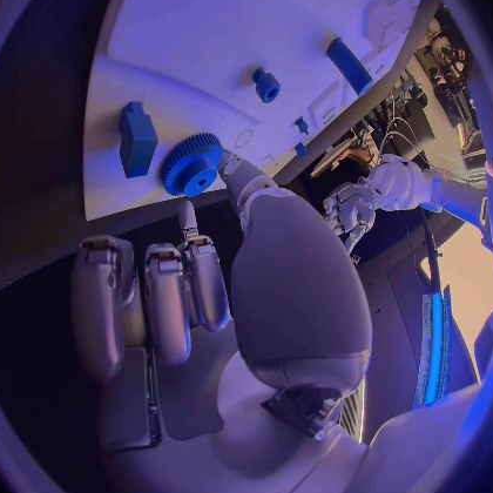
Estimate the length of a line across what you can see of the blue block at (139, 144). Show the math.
Actual size: about 3.1 cm
Edge pixels: (139, 102), (139, 176)
Size in pixels = 176 - 102 = 74 px
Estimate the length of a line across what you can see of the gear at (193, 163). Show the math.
Actual size: about 5.6 cm
Edge pixels: (166, 191), (218, 140)
Size in pixels = sqrt((218 - 166)^2 + (191 - 140)^2) = 73 px
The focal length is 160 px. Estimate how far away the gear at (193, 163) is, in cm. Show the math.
Depth = focal length * actual size / size in pixels = 160 * 5.6 / 73 = 12.3 cm
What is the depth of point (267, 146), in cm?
21.8
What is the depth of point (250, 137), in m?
0.173
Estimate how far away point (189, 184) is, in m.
0.128
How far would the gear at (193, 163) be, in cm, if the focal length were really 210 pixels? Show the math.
Depth = focal length * actual size / size in pixels = 210 * 5.6 / 73 = 16.1 cm
